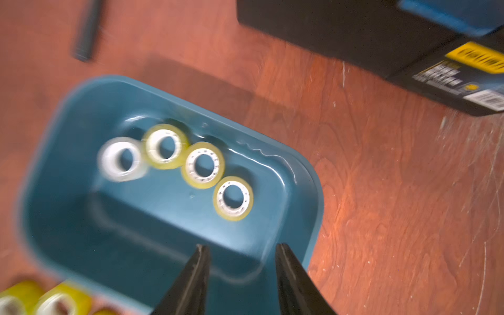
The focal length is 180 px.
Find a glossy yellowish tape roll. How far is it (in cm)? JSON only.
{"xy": [65, 300], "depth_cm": 20.2}
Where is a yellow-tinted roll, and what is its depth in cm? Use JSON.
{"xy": [161, 131], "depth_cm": 19.8}
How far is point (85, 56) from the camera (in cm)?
21.2
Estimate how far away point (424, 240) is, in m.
0.227
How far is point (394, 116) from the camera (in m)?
0.230
